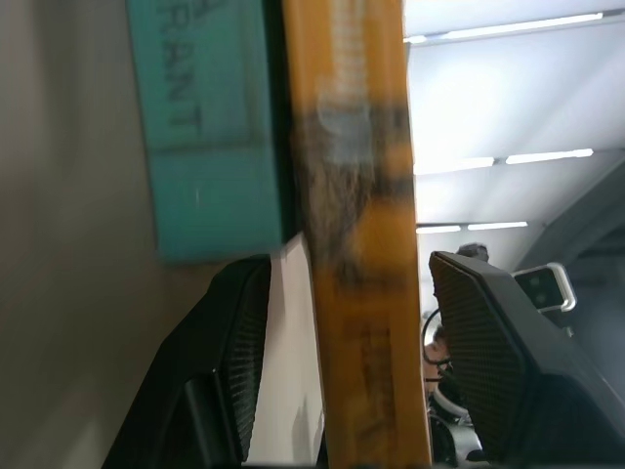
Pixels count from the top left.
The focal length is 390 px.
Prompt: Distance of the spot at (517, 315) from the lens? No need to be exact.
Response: 7 centimeters.

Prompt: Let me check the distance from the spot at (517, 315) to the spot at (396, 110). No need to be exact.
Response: 4 centimeters.

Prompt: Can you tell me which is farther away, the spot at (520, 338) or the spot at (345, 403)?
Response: The spot at (345, 403).

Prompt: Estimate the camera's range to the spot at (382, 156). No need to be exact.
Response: 8 centimeters.

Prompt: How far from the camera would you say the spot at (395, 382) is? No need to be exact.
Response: 9 centimeters.

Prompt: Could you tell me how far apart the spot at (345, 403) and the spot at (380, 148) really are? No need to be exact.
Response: 6 centimeters.

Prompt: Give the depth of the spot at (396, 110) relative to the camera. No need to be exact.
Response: 8 centimeters.

